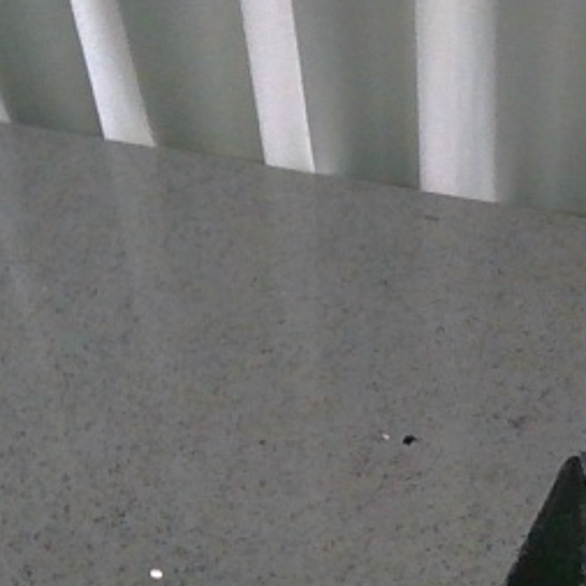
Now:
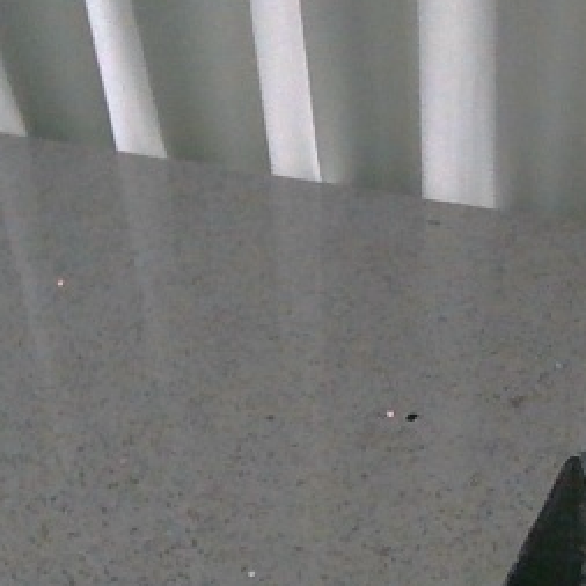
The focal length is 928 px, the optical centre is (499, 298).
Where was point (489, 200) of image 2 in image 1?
[490, 193]
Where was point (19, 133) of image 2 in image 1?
[3, 120]
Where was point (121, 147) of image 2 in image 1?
[108, 135]
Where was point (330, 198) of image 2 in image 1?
[323, 191]
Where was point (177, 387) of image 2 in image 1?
[165, 408]
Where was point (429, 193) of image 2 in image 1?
[428, 185]
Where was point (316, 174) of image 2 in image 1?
[309, 165]
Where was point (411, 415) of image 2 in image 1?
[407, 438]
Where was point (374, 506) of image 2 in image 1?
[369, 541]
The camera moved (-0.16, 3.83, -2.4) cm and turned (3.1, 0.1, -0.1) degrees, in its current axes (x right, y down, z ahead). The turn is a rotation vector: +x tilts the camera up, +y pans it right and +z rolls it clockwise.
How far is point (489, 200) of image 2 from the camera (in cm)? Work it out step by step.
In image 1: (490, 193)
Lens distortion: small
Without the rotation = (490, 193) rotated by (-3.1, -0.1, 0.1) degrees = (489, 244)
Parallax in y = 244 - 200 = 44 px
Pixels from centre = 244 - 298 = -54 px
Depth = (focal length × move down - pixels from centre × move ahead) / parallax = (928 × 3.83 - (-54) × (-2.4)) / 44 = (3554.24 - 129.6) / 44 = 3424.64 / 44 = 77.8 cm
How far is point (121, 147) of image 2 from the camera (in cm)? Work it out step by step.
In image 1: (108, 135)
Lens distortion: small
Without the rotation = (108, 135) rotated by (-3.1, -0.1, 0.1) degrees = (109, 186)
Parallax in y = 186 - 147 = 39 px
Pixels from centre = 186 - 298 = -112 px
Depth = (focal length × move down - pixels from centre × move ahead) / parallax = (928 × 3.83 - (-112) × (-2.4)) / 39 = (3554.24 - 268.8) / 39 = 3285.44 / 39 = 84.2 cm
